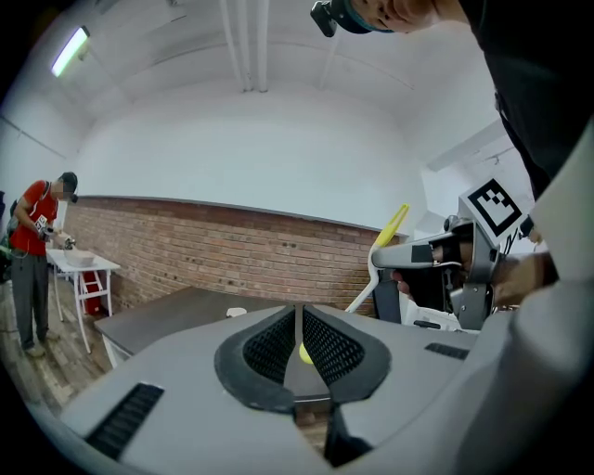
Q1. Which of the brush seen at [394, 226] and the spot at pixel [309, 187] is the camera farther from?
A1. The spot at pixel [309, 187].

